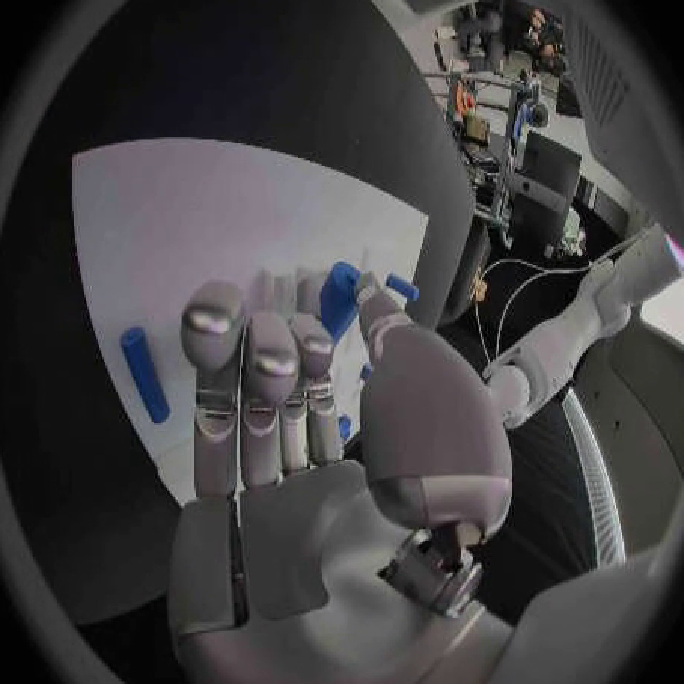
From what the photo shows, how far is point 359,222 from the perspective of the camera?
0.569ft

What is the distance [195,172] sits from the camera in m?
0.073

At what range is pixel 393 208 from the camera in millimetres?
203

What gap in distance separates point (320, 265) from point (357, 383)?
189 millimetres

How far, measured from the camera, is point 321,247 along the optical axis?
0.156m

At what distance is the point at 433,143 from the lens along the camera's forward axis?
21.3cm

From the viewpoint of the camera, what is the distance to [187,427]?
4.90 inches

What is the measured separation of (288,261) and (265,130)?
0.073 meters

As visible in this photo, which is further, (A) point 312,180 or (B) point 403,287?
(B) point 403,287

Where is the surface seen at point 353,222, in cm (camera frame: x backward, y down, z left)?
(-16.8, -8.6, -1.0)

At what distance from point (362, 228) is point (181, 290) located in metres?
0.154

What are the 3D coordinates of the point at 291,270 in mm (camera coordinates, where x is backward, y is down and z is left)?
(-144, -43, 37)

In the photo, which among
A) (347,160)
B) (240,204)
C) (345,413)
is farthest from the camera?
(345,413)

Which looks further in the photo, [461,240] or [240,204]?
[461,240]

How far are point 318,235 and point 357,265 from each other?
5.9 centimetres

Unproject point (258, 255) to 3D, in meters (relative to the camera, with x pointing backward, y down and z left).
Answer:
(-0.121, -0.046, 0.055)

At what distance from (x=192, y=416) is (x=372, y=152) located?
236 mm

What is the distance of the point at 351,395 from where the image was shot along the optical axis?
0.319 m

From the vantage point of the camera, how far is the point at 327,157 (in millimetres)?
127

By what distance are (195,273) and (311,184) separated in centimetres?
9.0

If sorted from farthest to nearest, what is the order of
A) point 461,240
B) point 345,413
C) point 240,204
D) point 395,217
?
1. point 461,240
2. point 345,413
3. point 395,217
4. point 240,204

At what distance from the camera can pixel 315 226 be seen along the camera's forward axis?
143 mm

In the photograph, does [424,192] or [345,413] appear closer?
[424,192]
